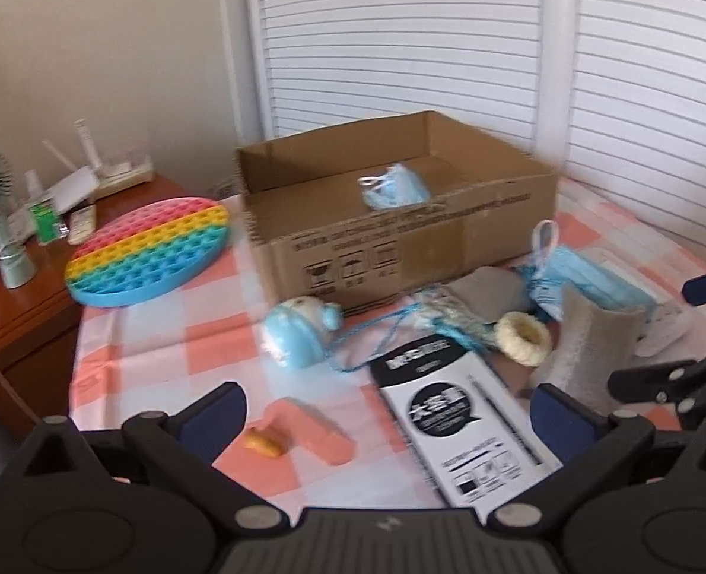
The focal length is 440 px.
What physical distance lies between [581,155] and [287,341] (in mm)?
464

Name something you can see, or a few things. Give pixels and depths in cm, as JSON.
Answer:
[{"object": "black-and-white pen box", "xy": [453, 412], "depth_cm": 23.0}, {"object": "rainbow pop mat", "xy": [150, 252], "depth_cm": 43.2}, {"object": "blue round toy", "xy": [299, 335], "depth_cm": 27.6}, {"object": "pink strip", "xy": [311, 430], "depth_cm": 25.8}]

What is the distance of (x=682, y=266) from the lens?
1.094 feet

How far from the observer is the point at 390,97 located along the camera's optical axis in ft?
2.46

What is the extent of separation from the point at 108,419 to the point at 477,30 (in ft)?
2.17

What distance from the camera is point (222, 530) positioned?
6.0 centimetres

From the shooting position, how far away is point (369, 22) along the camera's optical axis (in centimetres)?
69.2

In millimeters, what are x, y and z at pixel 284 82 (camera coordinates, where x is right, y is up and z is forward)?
(-167, 476, 951)

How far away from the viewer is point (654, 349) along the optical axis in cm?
25.5

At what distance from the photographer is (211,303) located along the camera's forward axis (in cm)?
37.0

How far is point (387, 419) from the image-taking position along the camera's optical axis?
0.26m

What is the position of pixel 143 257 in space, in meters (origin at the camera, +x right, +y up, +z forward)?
(-0.216, 0.029, 0.418)

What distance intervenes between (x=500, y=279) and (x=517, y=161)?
5.69 inches

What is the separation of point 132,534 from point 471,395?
0.695 feet

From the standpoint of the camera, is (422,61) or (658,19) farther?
(422,61)

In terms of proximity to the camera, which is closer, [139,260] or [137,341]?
[137,341]

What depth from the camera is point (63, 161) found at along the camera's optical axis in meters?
0.75

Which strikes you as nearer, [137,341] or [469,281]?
[469,281]
